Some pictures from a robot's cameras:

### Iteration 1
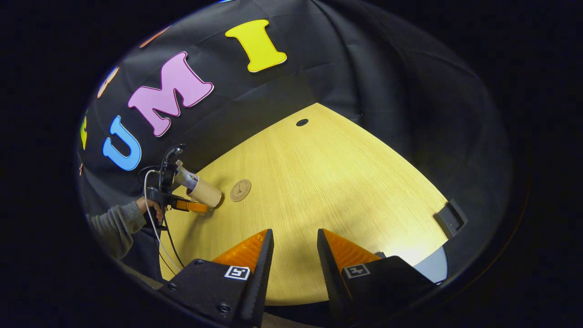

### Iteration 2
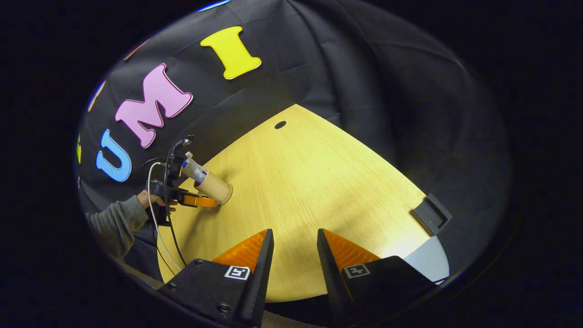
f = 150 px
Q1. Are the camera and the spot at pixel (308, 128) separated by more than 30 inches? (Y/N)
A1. N.

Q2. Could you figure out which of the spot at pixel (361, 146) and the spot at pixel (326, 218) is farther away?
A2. The spot at pixel (361, 146).

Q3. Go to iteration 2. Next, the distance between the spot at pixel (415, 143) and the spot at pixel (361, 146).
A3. 12.5 inches.

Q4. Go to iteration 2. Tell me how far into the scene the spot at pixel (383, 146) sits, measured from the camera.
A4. 22.1 inches.

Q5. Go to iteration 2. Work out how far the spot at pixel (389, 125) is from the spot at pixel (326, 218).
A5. 19.8 inches.

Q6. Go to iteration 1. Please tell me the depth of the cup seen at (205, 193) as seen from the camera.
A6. 15.4 inches.

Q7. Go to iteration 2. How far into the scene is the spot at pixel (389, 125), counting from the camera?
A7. 18.7 inches.

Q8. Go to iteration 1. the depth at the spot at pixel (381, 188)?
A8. 9.6 inches.

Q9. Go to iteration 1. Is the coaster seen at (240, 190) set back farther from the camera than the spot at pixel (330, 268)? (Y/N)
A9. Y.

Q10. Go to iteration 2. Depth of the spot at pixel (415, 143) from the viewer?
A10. 15.8 inches.

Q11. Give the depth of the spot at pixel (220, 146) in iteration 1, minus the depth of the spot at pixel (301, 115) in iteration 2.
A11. 4.5 inches.

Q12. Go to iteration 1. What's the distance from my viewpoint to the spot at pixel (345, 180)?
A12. 11.8 inches.

